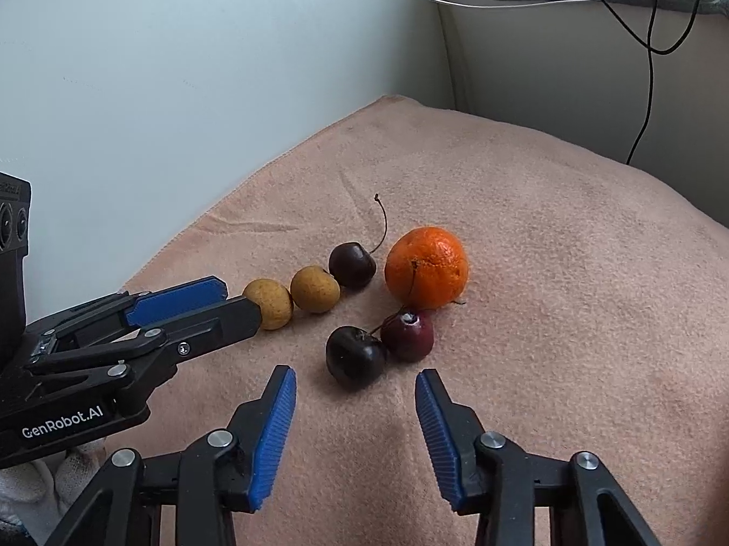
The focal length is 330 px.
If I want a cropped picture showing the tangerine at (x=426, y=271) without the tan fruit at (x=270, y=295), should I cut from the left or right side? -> Left.
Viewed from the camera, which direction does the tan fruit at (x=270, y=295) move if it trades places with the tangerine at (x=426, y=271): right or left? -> Right.
